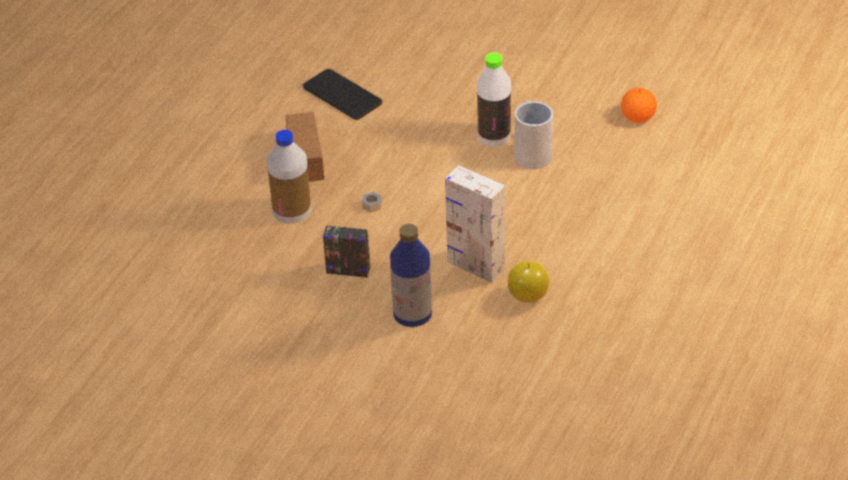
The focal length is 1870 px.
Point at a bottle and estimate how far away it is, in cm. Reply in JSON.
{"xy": [411, 279], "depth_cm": 300.3}
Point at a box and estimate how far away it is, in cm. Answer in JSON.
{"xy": [346, 251], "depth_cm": 313.1}
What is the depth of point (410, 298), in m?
3.03
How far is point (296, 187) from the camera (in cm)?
321.8
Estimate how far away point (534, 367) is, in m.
3.00
